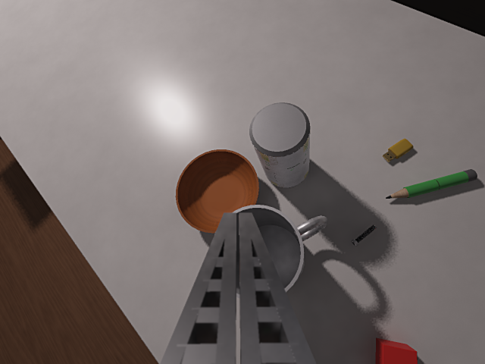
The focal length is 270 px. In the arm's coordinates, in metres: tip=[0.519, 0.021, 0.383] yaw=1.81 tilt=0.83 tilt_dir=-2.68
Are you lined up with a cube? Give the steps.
Cube: pixel (394, 353)
Going straight down, the gripper lands at: (288, 258)
Offset right in the image ≈ 0.105 m
Offset up in the image ≈ -0.098 m
Image right, in the arm's axes = (cos(yaw), sin(yaw)) = (cos(1.81), sin(1.81)) = (-0.237, 0.972)
Image up, in the arm's axes = (-sin(yaw), cos(yaw)) = (-0.972, -0.237)
Move = offset right · image right + offset up · image up = 0.105 · (-0.237, 0.972) + (-0.098) · (-0.972, -0.237) = (0.070, 0.125) m
New position = tip + move = (0.519, 0.021) + (0.070, 0.125) = (0.589, 0.146) m
Length of the move = √(0.070² + 0.125²) = 0.143 m
Lined up (within 0.02 m)? 0.143 ≥ 0.02, so no
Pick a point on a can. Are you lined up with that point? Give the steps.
Can: pixel (282, 143)
Going straight down, the gripper lands at: (288, 258)
Offset right in the image ≈ 0.007 m (measured parallel to the ground, though from here the point appears left of the landing spot)
Offset up in the image ≈ 0.110 m
Image right, in the arm's axes = (cos(yaw), sin(yaw)) = (cos(1.81), sin(1.81)) = (-0.237, 0.972)
Image up, in the arm's axes = (-sin(yaw), cos(yaw)) = (-0.972, -0.237)
Move = offset right · image right + offset up · image up = 0.007 · (-0.237, 0.972) + 0.110 · (-0.972, -0.237) = (-0.109, -0.019) m
New position = tip + move = (0.519, 0.021) + (-0.109, -0.019) = (0.410, 0.002) m
Length of the move = √((-0.109)² + (-0.019)²) = 0.111 m
Lined up (within 0.02 m)? 0.111 ≥ 0.02, so no
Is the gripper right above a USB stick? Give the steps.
USB stick: pixel (398, 150)
Going straight down, the gripper lands at: (288, 258)
Offset right in the image ≈ 0.156 m
Offset up in the image ≈ 0.137 m
Image right, in the arm's axes = (cos(yaw), sin(yaw)) = (cos(1.81), sin(1.81)) = (-0.237, 0.972)
Image up, in the arm's axes = (-sin(yaw), cos(yaw)) = (-0.972, -0.237)
Move = offset right · image right + offset up · image up = 0.156 · (-0.237, 0.972) + 0.137 · (-0.972, -0.237) = (-0.170, 0.119) m
New position = tip + move = (0.519, 0.021) + (-0.170, 0.119) = (0.349, 0.140) m
Length of the move = √((-0.170)² + 0.119²) = 0.208 m
Lined up (within 0.02 m)? 0.208 ≥ 0.02, so no
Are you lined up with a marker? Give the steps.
Marker: pixel (436, 184)
Going straight down, the gripper lands at: (288, 258)
Offset right in the image ≈ 0.188 m
Offset up in the image ≈ 0.085 m
Image right, in the arm's axes = (cos(yaw), sin(yaw)) = (cos(1.81), sin(1.81)) = (-0.237, 0.972)
Image up, in the arm's axes = (-sin(yaw), cos(yaw)) = (-0.972, -0.237)
Move = offset right · image right + offset up · image up = 0.188 · (-0.237, 0.972) + 0.085 · (-0.972, -0.237) = (-0.127, 0.163) m
New position = tip + move = (0.519, 0.021) + (-0.127, 0.163) = (0.392, 0.184) m
Length of the move = √((-0.127)² + 0.163²) = 0.207 m
Lined up (within 0.02 m)? 0.207 ≥ 0.02, so no
